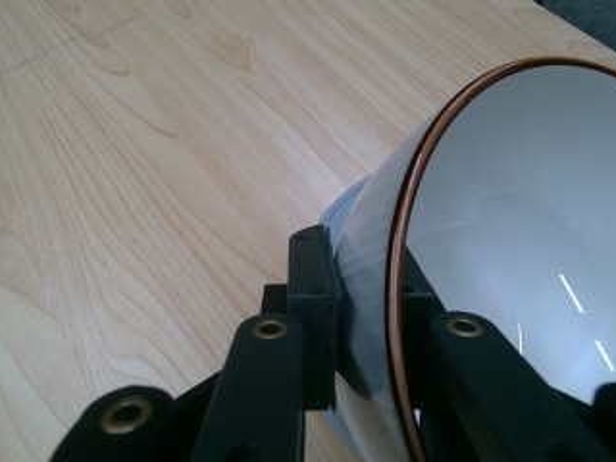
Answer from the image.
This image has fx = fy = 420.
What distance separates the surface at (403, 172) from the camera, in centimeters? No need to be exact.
about 8 centimeters

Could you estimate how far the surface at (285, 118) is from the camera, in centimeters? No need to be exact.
about 24 centimeters

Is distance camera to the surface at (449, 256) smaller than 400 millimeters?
yep

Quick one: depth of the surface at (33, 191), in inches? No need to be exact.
about 9 inches

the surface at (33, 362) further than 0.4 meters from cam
nope

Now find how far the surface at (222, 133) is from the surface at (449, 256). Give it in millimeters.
about 148 millimeters

